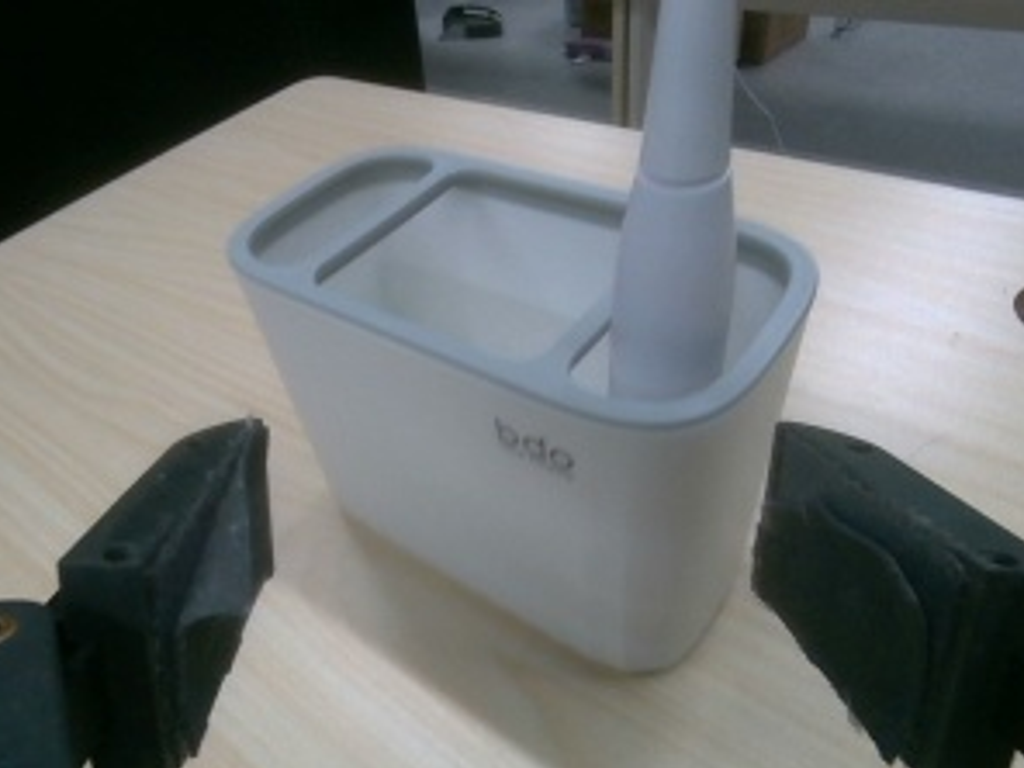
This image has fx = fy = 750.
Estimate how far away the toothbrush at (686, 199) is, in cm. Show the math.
Actual size ≈ 1.7 cm
Edge pixels: (630, 194), (730, 204)
Apparent size = sqrt((730 - 630)^2 + (204 - 194)^2) = 100 px
Distance = focal length * actual size / apparent size = 750 * 1.7 / 100 = 12.8 cm
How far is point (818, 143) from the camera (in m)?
1.700
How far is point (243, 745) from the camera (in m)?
0.226
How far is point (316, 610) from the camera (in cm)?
25.6
